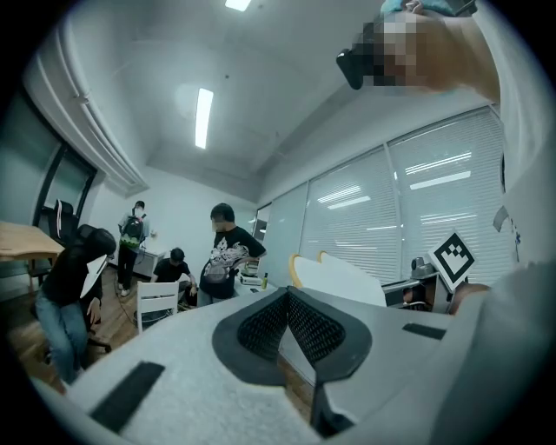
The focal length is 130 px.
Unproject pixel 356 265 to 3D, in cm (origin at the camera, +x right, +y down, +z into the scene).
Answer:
(56.9, 32.2, 90.1)

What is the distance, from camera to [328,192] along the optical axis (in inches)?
54.17

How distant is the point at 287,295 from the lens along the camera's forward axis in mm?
95

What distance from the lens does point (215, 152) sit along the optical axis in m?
2.816

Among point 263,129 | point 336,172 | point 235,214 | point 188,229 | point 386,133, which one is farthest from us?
point 235,214

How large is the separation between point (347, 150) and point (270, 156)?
1.873 metres

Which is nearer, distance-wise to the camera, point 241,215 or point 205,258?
point 205,258

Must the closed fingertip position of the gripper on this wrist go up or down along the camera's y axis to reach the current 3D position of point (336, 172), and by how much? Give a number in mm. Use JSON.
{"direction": "up", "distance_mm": 635}

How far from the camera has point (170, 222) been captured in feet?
7.426

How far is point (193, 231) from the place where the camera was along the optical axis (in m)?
2.505

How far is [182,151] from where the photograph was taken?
2.506 metres

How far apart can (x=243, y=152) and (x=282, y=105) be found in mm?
1527

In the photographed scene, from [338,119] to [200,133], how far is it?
2098 mm

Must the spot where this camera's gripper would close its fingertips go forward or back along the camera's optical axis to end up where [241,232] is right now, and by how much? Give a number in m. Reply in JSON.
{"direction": "forward", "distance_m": 1.020}

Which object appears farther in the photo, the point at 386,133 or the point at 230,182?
the point at 230,182

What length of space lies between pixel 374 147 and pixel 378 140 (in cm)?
9.7

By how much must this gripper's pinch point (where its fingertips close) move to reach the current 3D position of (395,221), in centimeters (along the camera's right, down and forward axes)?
(77.8, -7.3, 62.9)

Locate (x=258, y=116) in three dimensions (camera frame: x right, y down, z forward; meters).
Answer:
(-0.426, -1.871, 1.870)

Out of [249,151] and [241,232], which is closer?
[241,232]

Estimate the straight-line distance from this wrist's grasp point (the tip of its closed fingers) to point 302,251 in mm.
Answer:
1408

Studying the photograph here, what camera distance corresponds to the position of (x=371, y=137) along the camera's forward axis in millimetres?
1016

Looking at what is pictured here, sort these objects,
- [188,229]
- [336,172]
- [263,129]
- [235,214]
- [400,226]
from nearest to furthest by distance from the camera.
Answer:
[400,226] → [336,172] → [263,129] → [188,229] → [235,214]

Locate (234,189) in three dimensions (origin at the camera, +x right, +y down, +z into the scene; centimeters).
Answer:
(-124.1, -88.6, 319.7)

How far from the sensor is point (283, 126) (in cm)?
201.3

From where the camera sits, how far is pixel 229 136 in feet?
7.695

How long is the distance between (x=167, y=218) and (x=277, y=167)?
273.7 centimetres

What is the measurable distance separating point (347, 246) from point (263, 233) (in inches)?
82.31
